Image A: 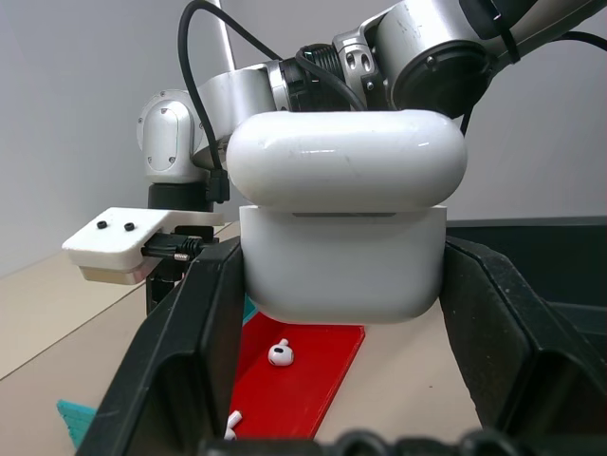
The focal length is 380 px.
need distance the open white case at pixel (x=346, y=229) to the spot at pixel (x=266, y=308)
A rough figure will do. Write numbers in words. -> Three centimetres
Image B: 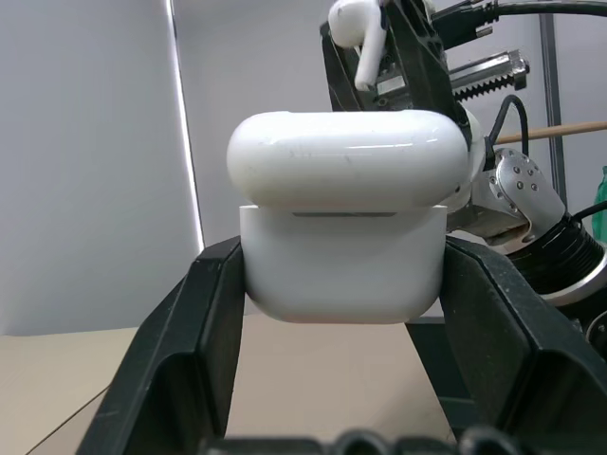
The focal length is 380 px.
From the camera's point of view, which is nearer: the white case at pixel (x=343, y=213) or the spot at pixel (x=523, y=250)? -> The white case at pixel (x=343, y=213)
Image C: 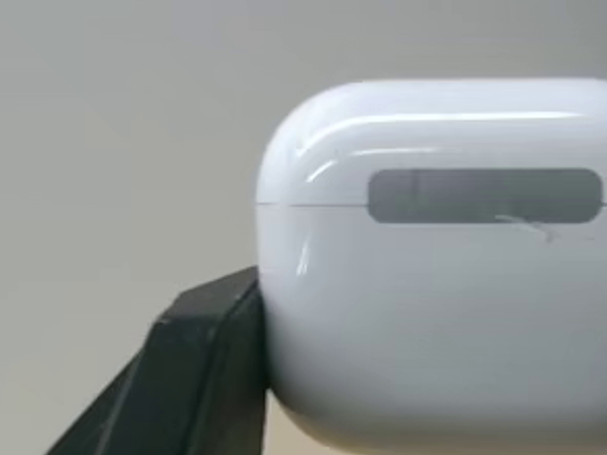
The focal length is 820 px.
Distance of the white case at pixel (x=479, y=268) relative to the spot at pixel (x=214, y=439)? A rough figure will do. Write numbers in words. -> Three centimetres
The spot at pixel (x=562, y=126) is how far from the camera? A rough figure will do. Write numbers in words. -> Eight centimetres
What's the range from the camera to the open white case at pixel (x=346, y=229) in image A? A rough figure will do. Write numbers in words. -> Nine centimetres
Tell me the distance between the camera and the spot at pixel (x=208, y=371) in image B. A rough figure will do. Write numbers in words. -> Six centimetres
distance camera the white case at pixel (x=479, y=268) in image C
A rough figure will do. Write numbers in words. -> Eight centimetres
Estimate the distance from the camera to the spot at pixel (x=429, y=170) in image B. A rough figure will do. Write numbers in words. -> Seven centimetres
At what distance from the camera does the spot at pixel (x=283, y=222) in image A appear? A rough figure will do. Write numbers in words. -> Nine centimetres
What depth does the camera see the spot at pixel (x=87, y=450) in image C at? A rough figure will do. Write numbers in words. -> Seven centimetres
